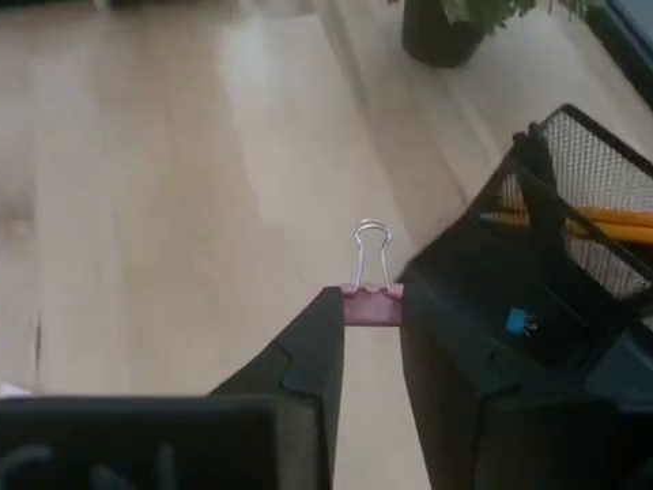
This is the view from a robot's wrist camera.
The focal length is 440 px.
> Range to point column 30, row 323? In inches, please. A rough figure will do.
10 in
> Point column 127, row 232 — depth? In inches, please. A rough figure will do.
11 in
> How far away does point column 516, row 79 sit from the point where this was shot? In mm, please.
369 mm
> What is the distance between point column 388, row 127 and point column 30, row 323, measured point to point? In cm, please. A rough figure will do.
27 cm
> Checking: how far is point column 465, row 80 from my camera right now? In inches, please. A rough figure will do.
14 in
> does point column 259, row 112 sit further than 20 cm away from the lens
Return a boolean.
True
